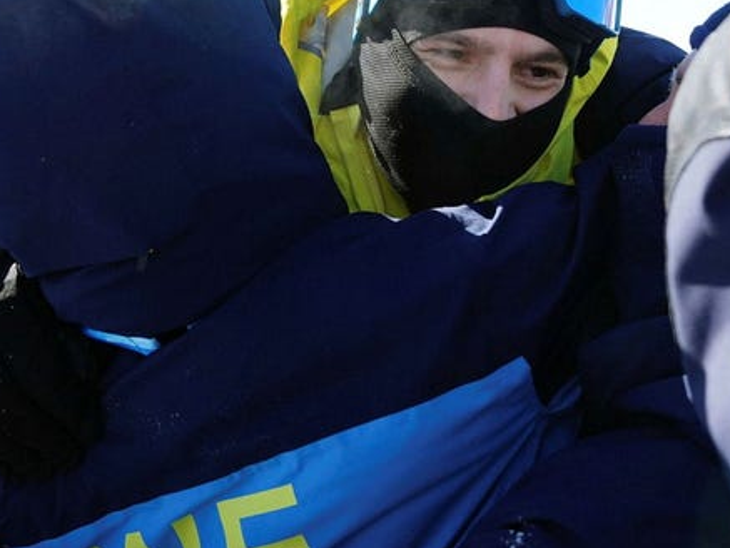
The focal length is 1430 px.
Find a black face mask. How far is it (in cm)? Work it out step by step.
Location: (441, 131)
Edges: (363, 91), (527, 169)
Span in the image = √((527 − 363)² + (169 − 91)²) = 182 px
Physical span ≈ 15.8 cm
Depth = focal length × physical span / span in the image = 1430 × 15.8 / 182 = 124.1 cm
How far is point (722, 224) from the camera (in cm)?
67.6
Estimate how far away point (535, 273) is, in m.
0.89
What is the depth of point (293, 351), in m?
0.87
